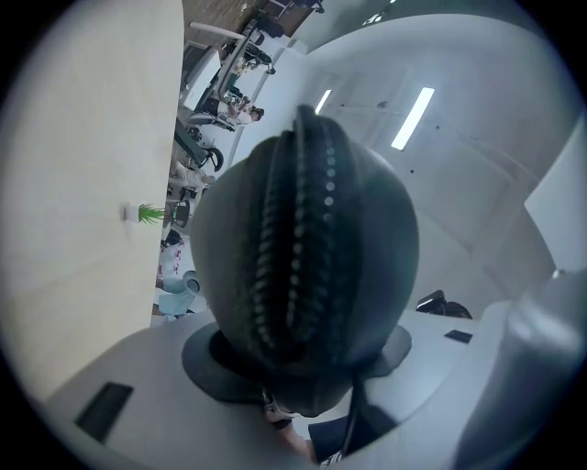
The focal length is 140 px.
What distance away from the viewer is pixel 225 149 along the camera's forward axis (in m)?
3.659

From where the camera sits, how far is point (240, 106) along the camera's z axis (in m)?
1.628

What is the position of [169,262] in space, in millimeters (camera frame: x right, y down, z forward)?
(-2349, 587, 2031)

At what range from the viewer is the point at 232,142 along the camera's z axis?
3621 millimetres

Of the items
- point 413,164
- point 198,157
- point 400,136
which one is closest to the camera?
point 198,157

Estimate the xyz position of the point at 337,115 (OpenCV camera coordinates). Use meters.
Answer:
(1.175, -3.220, 3.097)

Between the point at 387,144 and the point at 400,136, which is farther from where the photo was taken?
the point at 387,144

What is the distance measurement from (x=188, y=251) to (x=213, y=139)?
3248 millimetres

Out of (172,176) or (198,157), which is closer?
(198,157)

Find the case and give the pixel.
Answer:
(302,267)

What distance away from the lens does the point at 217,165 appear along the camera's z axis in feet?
2.869

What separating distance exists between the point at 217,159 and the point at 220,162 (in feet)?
0.095

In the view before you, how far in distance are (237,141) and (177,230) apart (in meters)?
3.086

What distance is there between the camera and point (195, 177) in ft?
7.604

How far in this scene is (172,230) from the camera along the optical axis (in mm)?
2241

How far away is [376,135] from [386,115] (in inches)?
21.40

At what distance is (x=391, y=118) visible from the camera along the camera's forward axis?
2052 mm

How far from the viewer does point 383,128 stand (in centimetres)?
220.9
